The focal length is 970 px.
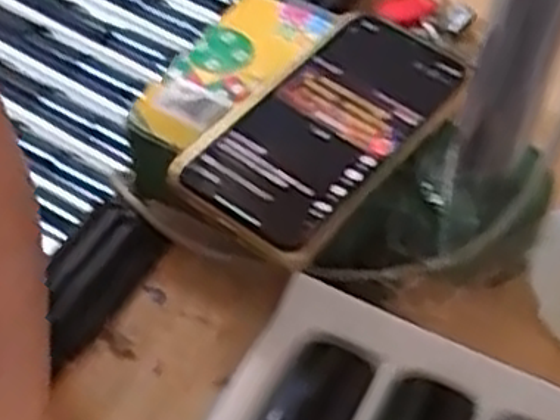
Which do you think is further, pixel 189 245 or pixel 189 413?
pixel 189 245

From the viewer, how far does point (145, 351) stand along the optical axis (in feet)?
1.45

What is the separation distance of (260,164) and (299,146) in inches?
0.86

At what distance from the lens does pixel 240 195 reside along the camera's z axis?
0.42 meters

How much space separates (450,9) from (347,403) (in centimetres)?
28.0

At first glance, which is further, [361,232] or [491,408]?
[361,232]

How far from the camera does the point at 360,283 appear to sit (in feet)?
1.45

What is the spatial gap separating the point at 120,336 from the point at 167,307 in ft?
0.09

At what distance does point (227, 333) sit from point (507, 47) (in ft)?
0.58

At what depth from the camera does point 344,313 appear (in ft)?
1.38

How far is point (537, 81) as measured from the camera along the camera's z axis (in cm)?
40.0

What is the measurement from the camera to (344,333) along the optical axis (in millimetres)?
420

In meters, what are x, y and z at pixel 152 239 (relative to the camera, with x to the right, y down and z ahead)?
(-0.061, 0.014, 0.469)

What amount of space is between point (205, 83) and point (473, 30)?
0.18 m

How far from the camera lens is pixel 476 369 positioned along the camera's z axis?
40.5 centimetres

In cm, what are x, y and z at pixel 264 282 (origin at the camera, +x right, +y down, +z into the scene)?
(-0.7, 3.4, 45.2)

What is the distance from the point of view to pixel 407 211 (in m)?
0.45

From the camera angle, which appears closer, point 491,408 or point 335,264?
point 491,408

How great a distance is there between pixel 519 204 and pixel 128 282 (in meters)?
0.19

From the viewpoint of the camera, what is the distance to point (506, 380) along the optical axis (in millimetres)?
402

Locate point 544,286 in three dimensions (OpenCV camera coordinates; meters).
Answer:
(0.124, 0.036, 0.447)
